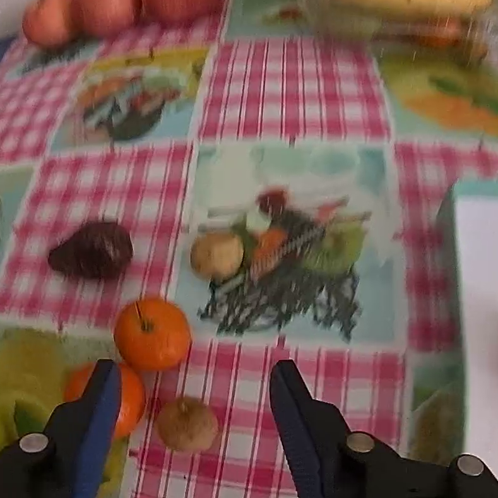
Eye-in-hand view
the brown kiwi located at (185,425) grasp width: 3cm.
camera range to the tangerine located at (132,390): 17cm.
